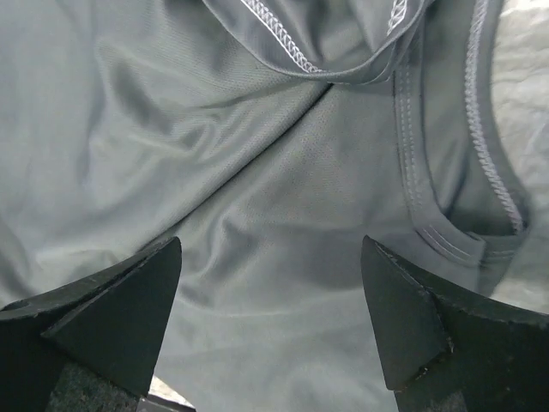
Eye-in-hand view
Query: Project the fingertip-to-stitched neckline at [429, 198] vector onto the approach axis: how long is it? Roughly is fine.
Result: roughly 3 cm
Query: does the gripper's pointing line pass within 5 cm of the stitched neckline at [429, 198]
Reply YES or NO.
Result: NO
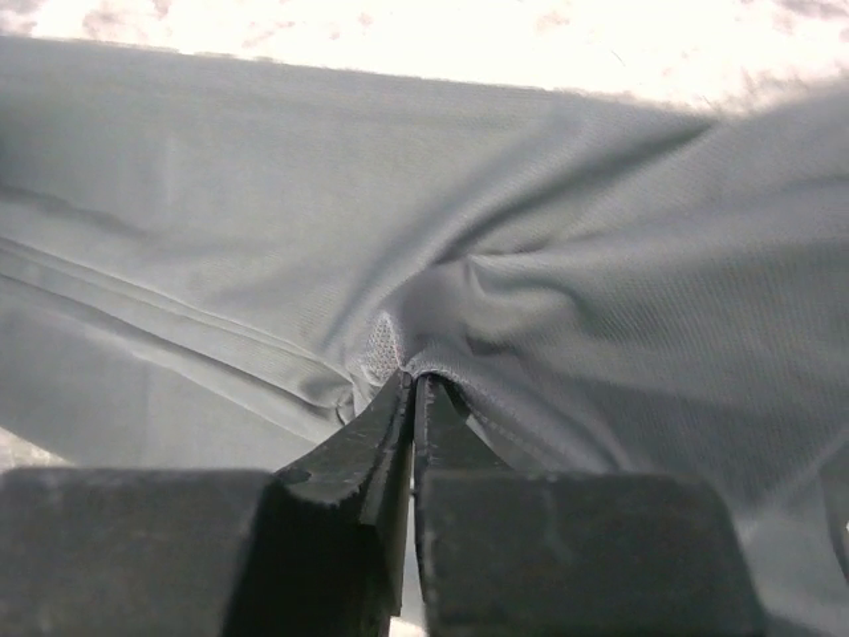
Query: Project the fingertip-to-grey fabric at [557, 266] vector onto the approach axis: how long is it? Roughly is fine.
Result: roughly 4 cm
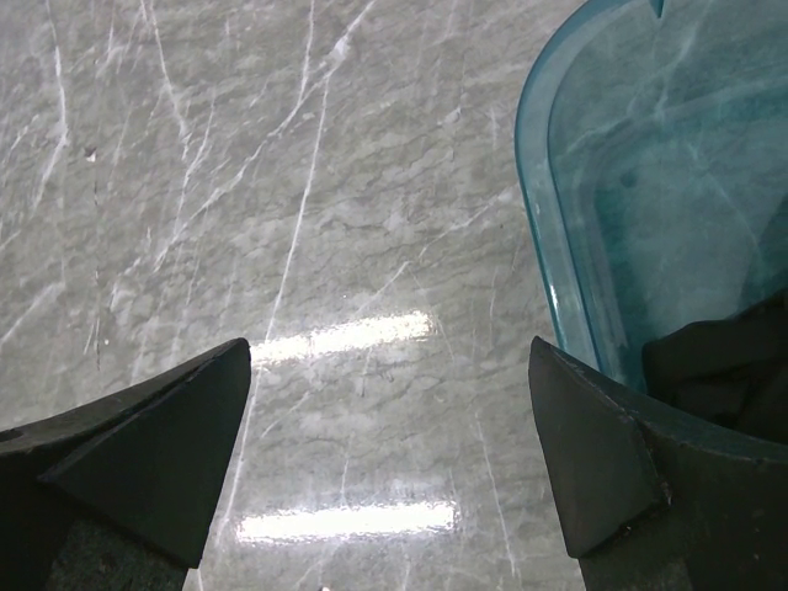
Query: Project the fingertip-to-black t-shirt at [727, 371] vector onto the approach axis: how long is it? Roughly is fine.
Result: roughly 2 cm
